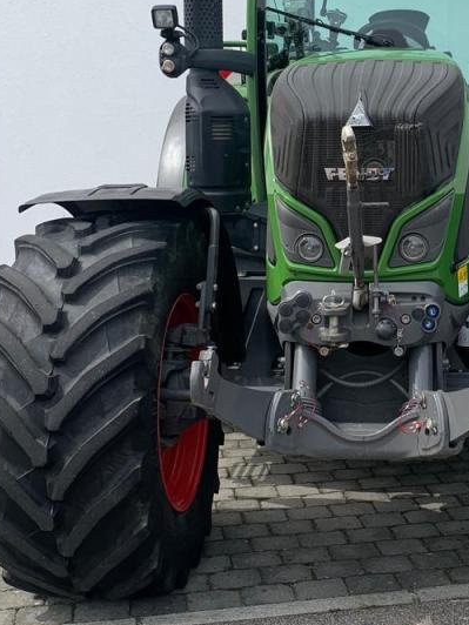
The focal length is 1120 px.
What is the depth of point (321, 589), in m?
3.870
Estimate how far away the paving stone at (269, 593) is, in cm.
383.7
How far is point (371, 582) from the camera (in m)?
3.926
